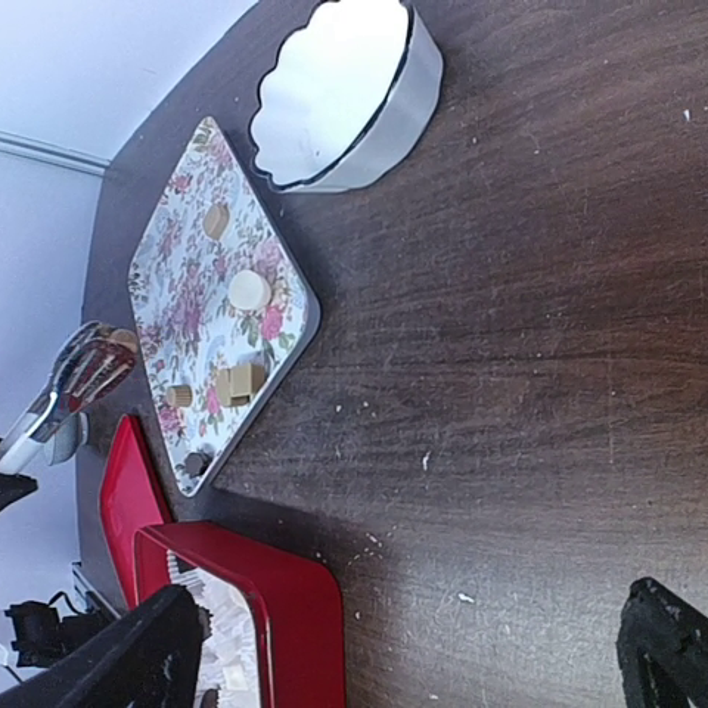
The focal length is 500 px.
Input: From which side should air be blown at the flowered tray at (x=195, y=335) to move it away from the photo's middle, right or left?
Output: right
Input: For someone facing the lens head-on, which arm, right or left, could reach the flowered tray at (x=195, y=335) without crossing their body?
Output: right
